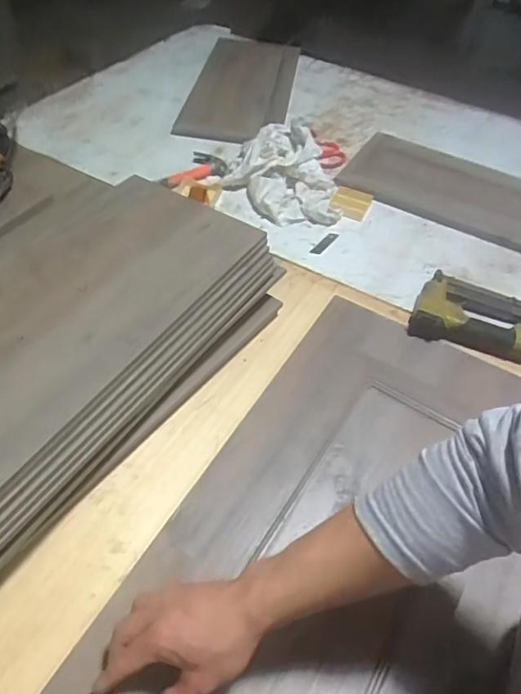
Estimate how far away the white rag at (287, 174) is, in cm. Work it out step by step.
Endpoints: (219, 182), (334, 182)
Physical size ≈ 22.0 cm
Apparent size = 334 − 219 = 115 px
Focal length ≈ 510 px
Distance = focal length × physical size / apparent size = 510 × 22.0 / 115 = 97.6 cm
